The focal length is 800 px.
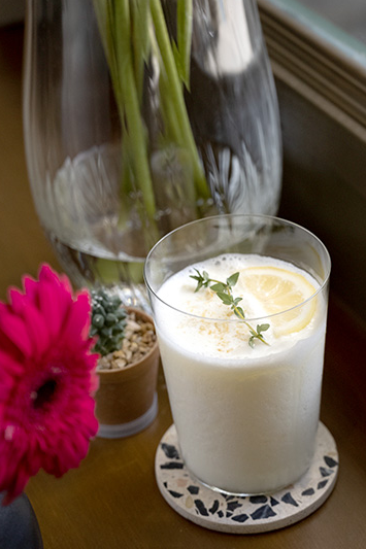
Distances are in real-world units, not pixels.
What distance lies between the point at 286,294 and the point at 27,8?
283mm

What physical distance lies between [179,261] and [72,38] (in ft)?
0.56

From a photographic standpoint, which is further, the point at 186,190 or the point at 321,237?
the point at 321,237

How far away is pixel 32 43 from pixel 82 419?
1.08ft

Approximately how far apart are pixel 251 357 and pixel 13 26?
0.87m

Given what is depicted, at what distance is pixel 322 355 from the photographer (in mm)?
510

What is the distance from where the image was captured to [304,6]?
0.75 meters

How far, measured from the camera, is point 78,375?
0.36m

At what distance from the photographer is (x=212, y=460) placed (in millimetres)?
529

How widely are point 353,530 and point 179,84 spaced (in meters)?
0.32

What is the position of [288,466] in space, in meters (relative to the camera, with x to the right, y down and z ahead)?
(0.07, 0.13, 0.53)

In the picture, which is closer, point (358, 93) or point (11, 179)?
point (358, 93)

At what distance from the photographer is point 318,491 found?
1.76 feet

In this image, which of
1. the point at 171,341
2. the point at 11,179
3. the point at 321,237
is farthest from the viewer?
the point at 11,179

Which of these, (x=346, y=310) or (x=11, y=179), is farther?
(x=11, y=179)

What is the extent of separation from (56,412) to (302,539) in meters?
0.24

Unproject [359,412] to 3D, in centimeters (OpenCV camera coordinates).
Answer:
(13, 10, 60)

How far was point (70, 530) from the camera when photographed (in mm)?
537

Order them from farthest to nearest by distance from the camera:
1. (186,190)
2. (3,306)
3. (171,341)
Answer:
(186,190)
(171,341)
(3,306)

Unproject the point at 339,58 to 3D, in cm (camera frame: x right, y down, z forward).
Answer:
(13, -18, 67)

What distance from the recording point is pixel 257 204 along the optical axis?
64 cm

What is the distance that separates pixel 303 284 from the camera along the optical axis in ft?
1.68

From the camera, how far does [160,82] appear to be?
558 mm
